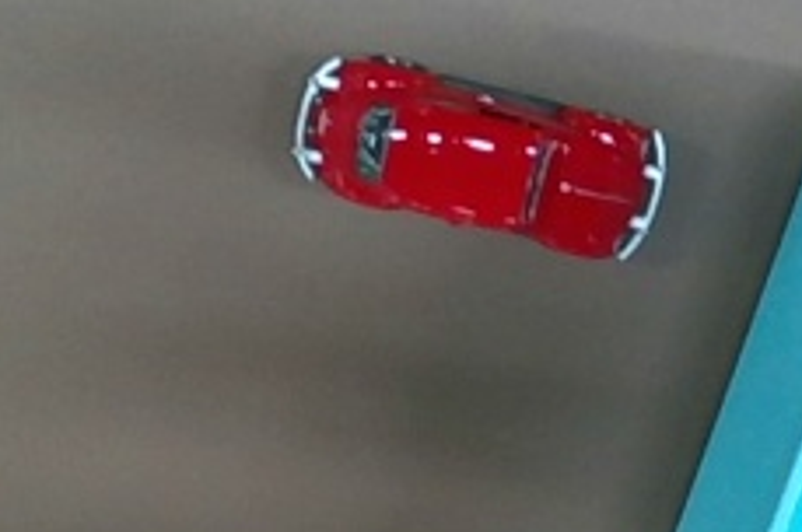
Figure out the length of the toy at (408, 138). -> 115 mm
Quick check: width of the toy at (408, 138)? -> 43 mm
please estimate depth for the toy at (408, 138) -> 404 mm
